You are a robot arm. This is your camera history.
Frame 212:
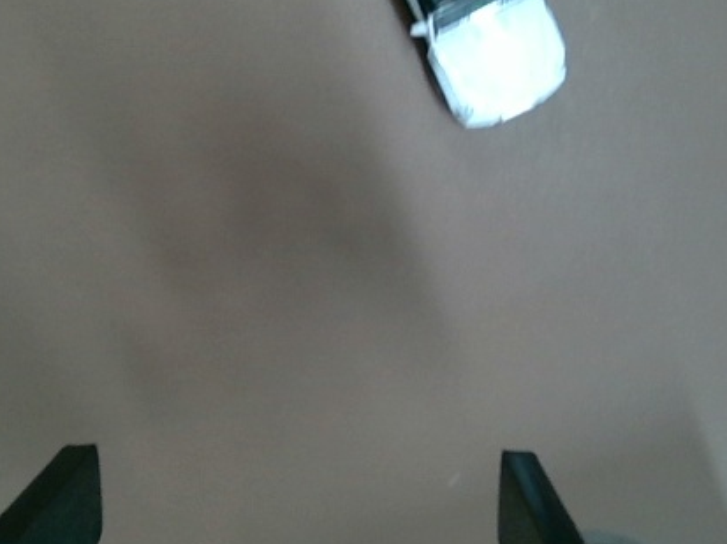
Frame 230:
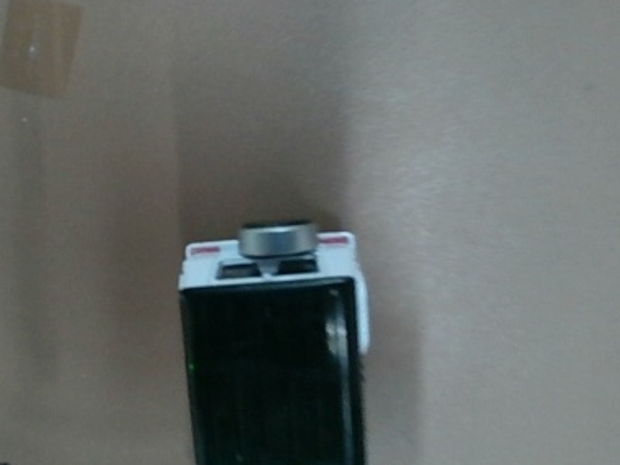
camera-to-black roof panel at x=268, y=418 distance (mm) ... 150
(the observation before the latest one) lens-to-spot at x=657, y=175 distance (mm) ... 308
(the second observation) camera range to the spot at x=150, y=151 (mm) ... 196
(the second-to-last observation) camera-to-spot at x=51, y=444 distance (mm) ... 355
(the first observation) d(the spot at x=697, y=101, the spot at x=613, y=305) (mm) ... 100
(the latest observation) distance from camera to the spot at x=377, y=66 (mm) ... 198
